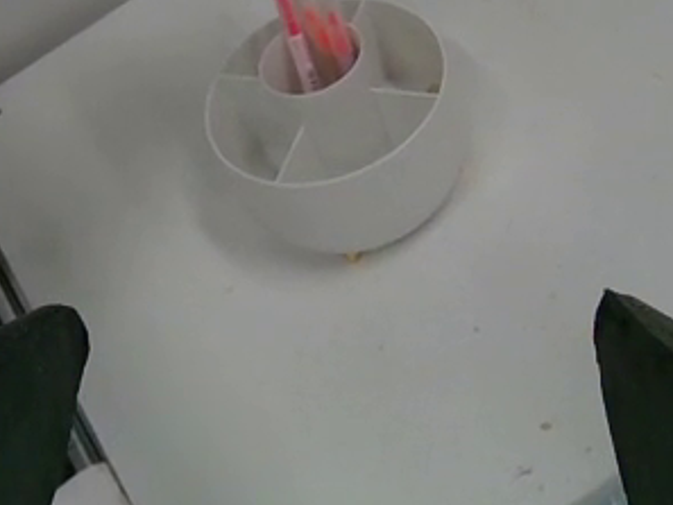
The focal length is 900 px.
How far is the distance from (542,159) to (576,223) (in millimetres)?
54

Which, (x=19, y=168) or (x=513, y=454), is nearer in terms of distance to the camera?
(x=513, y=454)

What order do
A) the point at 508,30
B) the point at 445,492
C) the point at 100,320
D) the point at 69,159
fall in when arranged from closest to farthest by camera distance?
the point at 445,492, the point at 100,320, the point at 508,30, the point at 69,159

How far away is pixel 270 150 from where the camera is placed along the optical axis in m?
0.548

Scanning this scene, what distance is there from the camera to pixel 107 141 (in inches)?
27.21

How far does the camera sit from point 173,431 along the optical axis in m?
0.538

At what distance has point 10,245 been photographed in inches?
25.93

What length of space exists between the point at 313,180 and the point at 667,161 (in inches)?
8.58

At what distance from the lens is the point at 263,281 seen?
0.578 meters

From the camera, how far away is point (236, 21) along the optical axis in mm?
726

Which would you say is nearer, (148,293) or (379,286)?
(379,286)

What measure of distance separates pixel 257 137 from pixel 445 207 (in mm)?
127

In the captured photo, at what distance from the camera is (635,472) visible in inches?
5.08

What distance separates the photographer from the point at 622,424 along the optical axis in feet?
0.442

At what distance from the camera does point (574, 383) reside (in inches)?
19.05

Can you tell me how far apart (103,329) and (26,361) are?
47.9cm

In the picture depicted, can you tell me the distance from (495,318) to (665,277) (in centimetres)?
9.9

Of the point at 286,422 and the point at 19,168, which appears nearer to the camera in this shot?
the point at 286,422

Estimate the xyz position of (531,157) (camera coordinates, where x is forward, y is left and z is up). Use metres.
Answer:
(0.572, -0.126, 0.062)

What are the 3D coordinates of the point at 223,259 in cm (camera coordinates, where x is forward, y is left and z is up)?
(59.7, 7.4, -0.4)

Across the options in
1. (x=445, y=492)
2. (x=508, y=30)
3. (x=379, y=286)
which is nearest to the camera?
(x=445, y=492)

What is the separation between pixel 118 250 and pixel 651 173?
35.8 cm

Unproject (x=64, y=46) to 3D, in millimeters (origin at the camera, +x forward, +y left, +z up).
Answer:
(770, 234, 178)
